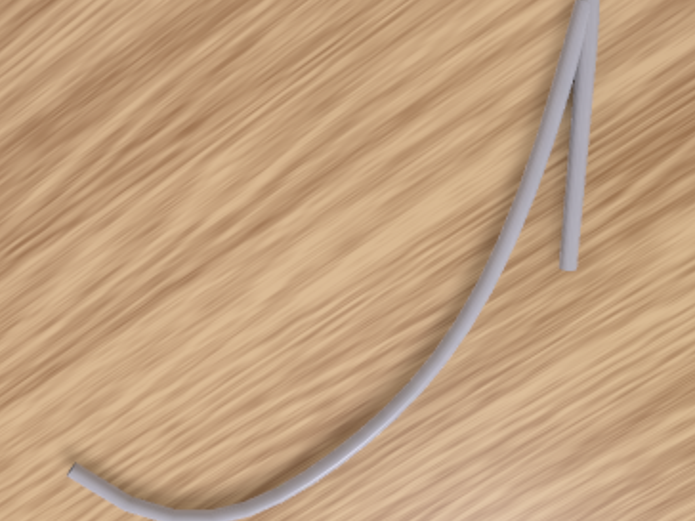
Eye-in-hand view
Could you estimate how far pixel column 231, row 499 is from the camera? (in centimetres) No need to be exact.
24
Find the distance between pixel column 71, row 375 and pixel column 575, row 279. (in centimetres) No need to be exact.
14
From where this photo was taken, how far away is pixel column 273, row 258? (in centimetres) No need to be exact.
22
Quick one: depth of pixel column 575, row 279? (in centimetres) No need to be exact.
23
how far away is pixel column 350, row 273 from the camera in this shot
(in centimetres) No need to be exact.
23
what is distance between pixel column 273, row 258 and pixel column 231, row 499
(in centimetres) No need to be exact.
7
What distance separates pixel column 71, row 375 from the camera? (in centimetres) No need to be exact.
23
